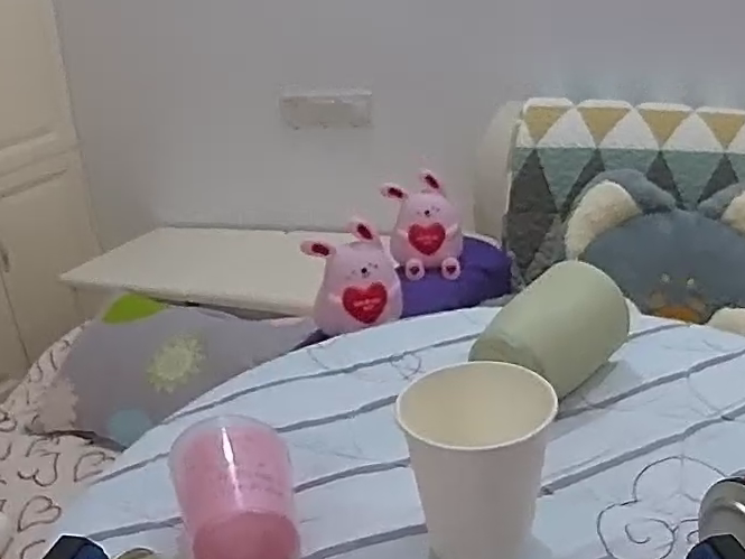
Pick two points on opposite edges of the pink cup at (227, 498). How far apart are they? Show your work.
Actual size ≈ 5.8 cm
Endpoints: (178, 505), (293, 491)
Size in the image = √((293 - 178)² + (505 - 491)²) = 116 px
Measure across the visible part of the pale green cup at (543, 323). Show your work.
Actual size ≈ 7.4 cm
Endpoints: (516, 295), (594, 374)
Size in the image = √((594 - 516)² + (374 - 295)²) = 111 px
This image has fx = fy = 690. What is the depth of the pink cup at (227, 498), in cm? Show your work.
Depth = focal length · actual size / size in the image = 690 · 5.8 / 116 = 34.5 cm
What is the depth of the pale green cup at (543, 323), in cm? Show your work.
Depth = focal length · actual size / size in the image = 690 · 7.4 / 111 = 46.0 cm
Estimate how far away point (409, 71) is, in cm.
138.9
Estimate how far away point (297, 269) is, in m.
1.475
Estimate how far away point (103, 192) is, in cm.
200.2
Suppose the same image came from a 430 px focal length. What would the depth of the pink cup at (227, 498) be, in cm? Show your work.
Depth = focal length · actual size / size in the image = 430 · 5.8 / 116 = 21.5 cm
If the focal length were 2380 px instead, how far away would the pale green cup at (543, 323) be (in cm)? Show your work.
Depth = focal length · actual size / size in the image = 2380 · 7.4 / 111 = 158.7 cm
